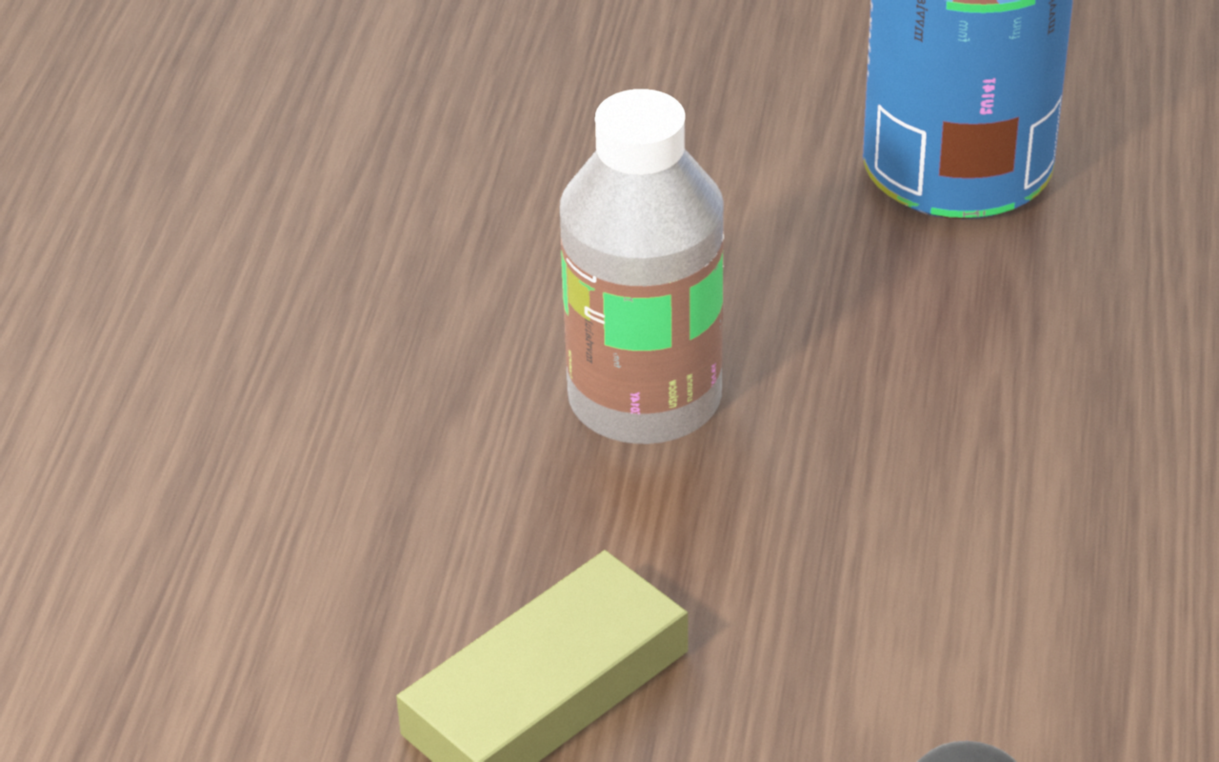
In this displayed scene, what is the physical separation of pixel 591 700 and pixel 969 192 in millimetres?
289

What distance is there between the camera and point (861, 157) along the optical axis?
1.106 m

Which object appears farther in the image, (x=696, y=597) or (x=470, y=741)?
(x=696, y=597)

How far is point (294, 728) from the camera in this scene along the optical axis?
35.08 inches

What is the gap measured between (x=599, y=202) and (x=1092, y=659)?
0.741ft

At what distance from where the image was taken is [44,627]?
36.47 inches

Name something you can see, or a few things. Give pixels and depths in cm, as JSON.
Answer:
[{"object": "bottle", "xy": [643, 277], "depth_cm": 93.2}]

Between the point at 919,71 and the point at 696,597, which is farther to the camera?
the point at 919,71

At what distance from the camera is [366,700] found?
0.899 m

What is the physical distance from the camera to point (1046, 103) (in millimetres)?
1045

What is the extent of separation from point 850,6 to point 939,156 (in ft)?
0.513

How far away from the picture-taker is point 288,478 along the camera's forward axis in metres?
0.977

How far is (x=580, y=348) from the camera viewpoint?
96.9cm

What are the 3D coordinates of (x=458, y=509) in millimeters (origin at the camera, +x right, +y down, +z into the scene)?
(-53, 45, 963)

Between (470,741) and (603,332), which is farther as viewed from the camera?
(603,332)

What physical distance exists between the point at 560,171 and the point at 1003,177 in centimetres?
17.9

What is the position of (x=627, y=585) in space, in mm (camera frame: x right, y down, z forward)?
(6, 68, 906)

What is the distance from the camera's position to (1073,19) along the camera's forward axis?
46.18 inches
